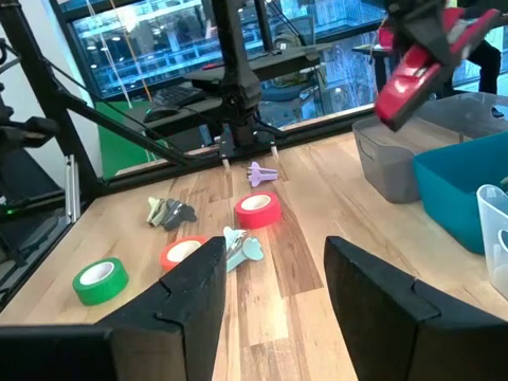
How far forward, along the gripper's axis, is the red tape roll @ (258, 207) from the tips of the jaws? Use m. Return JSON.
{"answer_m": 0.342}

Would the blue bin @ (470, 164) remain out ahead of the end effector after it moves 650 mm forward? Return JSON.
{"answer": false}

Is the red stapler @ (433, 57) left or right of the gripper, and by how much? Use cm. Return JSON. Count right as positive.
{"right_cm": 21.5}

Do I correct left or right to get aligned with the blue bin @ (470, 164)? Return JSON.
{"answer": "right"}

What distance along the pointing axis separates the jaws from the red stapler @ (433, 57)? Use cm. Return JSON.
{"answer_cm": 34.8}

